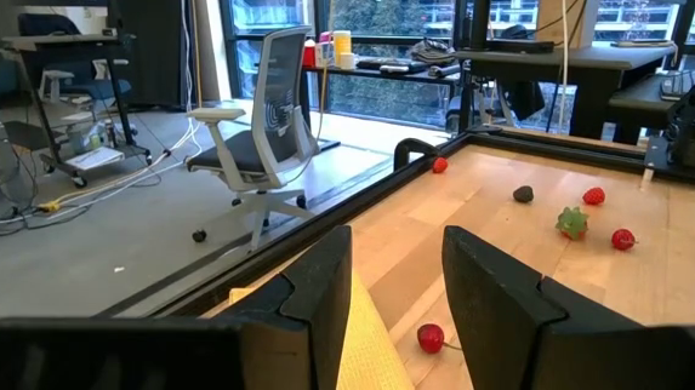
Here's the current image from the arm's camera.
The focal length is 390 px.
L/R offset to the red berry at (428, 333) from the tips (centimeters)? Right by 4.2 centimeters
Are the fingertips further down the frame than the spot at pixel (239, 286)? No
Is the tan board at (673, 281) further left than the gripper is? No
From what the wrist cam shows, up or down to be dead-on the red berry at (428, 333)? Down
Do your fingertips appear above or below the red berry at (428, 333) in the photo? Above
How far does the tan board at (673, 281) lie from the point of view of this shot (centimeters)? 39.5 centimeters
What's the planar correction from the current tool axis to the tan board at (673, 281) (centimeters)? Right by 30.5 centimeters, then down by 18.2 centimeters
